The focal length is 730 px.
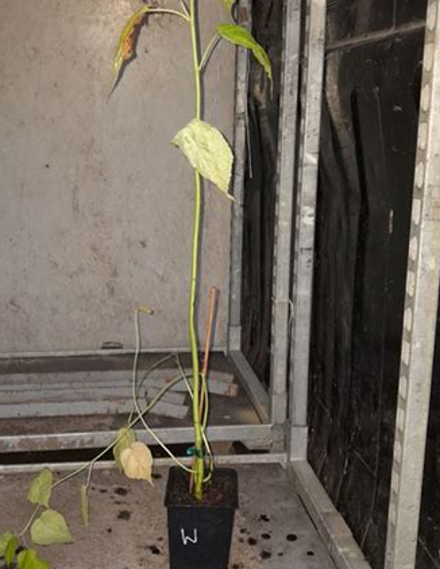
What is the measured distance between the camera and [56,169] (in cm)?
268

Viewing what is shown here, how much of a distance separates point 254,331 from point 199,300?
372 mm

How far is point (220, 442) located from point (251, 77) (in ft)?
4.09

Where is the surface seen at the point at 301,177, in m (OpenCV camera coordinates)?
(0.18, -0.24, 1.63)

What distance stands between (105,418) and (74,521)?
0.68 meters

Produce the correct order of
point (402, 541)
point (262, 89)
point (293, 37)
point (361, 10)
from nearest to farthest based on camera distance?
point (402, 541) → point (361, 10) → point (293, 37) → point (262, 89)

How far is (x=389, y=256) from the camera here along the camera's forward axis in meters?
1.37

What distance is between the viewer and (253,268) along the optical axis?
2537 mm

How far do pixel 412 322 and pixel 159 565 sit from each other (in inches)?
29.1

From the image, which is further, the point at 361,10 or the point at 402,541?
the point at 361,10

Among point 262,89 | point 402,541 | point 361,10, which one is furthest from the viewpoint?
point 262,89

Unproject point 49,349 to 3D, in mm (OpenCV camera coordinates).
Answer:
(-667, 256, 2833)

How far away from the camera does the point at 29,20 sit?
100.0 inches

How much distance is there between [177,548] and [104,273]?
5.30 feet

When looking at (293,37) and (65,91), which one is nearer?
(293,37)

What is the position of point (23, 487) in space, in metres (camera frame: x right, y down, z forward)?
(-0.47, 0.48, 1.73)

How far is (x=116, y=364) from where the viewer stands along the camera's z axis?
2683 mm

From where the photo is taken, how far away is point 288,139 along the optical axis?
1.78 m

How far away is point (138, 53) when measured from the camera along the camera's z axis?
2608 mm

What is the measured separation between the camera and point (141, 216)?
2.76m

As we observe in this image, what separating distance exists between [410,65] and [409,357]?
1.66ft

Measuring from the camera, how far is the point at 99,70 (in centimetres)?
262

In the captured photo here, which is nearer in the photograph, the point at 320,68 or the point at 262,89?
the point at 320,68
